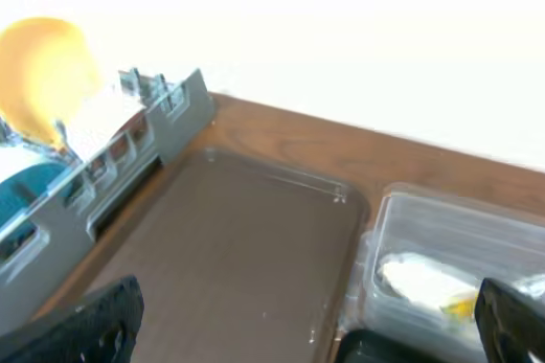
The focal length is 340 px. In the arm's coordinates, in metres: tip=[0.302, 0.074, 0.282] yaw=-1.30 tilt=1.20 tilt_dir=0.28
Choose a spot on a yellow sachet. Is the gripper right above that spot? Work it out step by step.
Yellow sachet: at (456, 307)
Spot straight below the gripper: below the picture
Error right in the picture ≈ 0.158 m
Error up in the picture ≈ 0.115 m
Picture right, in the arm's axes = (cos(yaw), sin(yaw)) = (cos(-1.30), sin(-1.30)) = (0.267, -0.964)
Picture up, in the arm's axes = (-sin(yaw), cos(yaw)) = (0.964, 0.267)
Move = error right × picture right + error up × picture up = 0.158 × (0.267, -0.964) + 0.115 × (0.964, 0.267) = (0.153, -0.122) m
New position = tip + move = (0.302, 0.074) + (0.153, -0.122) = (0.455, -0.048) m
Length of the move = √(0.153² + (-0.122)²) = 0.196 m
Lined up (within 0.02 m)? 0.196 ≥ 0.02, so no
